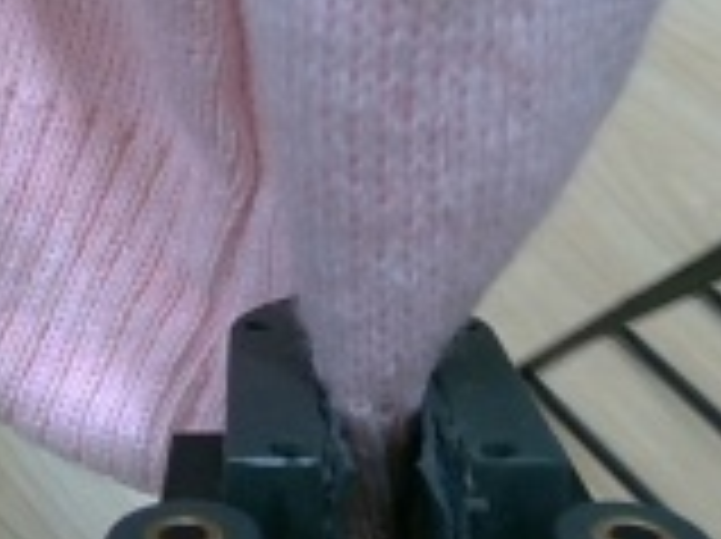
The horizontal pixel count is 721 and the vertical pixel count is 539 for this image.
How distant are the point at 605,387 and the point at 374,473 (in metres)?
0.192

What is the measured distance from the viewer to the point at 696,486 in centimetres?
25.4

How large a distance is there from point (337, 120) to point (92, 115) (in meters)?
0.045

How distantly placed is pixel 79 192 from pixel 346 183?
1.85 inches

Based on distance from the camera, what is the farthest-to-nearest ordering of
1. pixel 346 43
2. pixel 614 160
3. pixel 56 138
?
pixel 614 160
pixel 56 138
pixel 346 43

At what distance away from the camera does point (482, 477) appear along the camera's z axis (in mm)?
77

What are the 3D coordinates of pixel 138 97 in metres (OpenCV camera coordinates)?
(-0.025, -0.019, 0.108)

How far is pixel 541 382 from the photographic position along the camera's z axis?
274mm

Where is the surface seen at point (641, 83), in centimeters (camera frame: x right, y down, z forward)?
(9.8, -6.5, 36.0)

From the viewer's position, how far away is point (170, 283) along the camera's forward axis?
11.7 cm

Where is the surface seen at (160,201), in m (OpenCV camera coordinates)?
(-0.023, -0.008, 0.113)

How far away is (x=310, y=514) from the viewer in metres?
0.077

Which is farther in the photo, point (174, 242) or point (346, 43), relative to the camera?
point (174, 242)

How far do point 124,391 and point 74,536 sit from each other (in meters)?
0.139

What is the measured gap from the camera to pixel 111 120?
4.34 inches

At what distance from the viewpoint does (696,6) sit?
391 millimetres

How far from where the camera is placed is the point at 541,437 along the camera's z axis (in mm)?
81

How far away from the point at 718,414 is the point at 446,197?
0.699ft

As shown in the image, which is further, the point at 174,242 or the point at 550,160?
the point at 174,242

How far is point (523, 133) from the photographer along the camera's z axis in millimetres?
80

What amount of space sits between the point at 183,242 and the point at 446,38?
1.98 inches

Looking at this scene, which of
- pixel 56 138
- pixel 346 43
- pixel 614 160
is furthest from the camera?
pixel 614 160

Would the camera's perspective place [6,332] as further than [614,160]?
No
